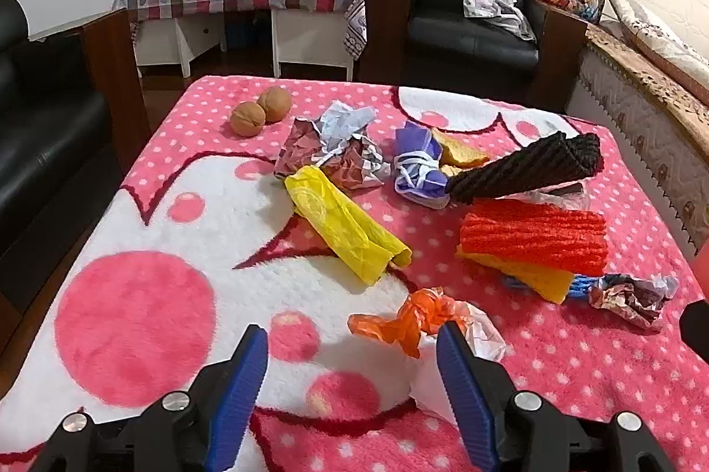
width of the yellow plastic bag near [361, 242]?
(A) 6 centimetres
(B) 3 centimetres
B
